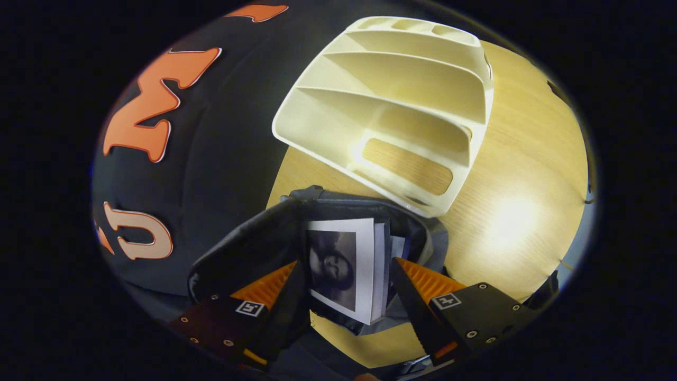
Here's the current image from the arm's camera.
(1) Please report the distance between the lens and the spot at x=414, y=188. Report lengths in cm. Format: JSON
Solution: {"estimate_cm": 24.3}
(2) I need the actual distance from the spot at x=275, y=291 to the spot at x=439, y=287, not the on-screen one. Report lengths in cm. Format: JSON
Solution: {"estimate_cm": 10.6}
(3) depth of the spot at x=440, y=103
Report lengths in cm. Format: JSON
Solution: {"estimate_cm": 21.4}
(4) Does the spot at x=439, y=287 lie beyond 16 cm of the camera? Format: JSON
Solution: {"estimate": false}
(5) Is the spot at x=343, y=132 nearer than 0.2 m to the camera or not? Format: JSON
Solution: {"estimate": false}
